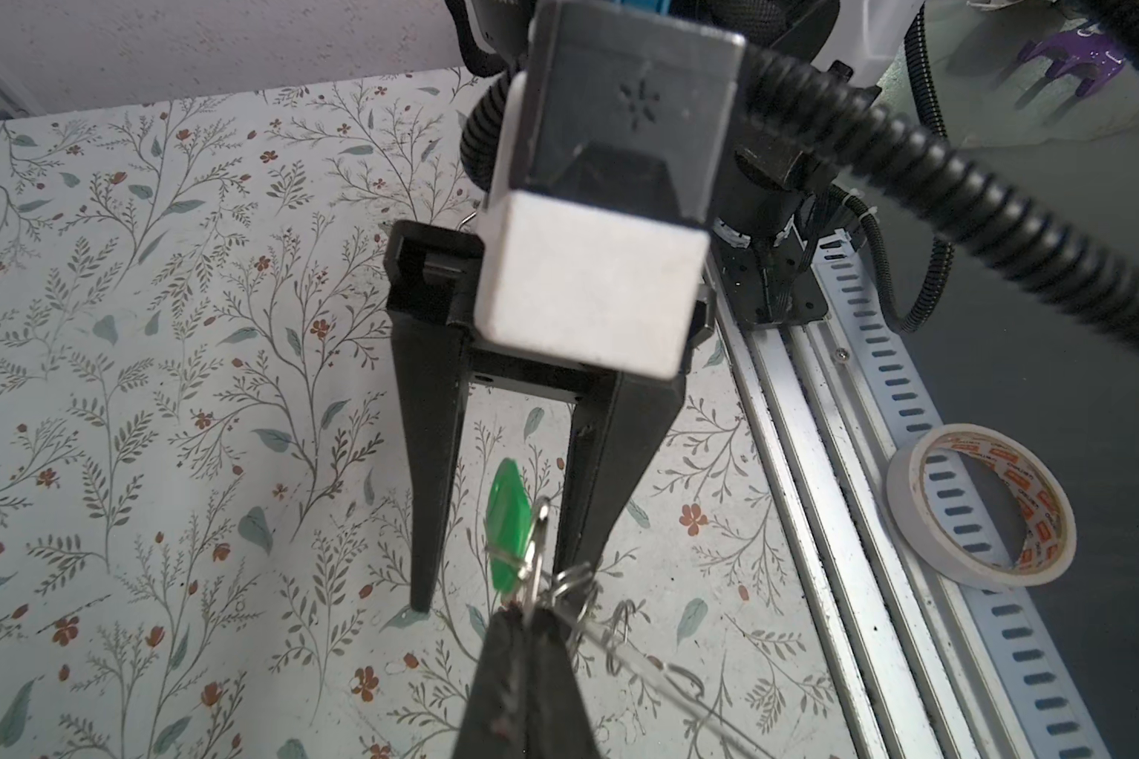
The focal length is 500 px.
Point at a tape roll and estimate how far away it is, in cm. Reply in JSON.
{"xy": [1048, 552], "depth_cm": 29.9}
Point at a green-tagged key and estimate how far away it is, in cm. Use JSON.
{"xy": [508, 506], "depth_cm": 11.1}
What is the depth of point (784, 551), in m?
0.32
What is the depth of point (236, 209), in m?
0.47
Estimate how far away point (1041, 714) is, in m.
0.28
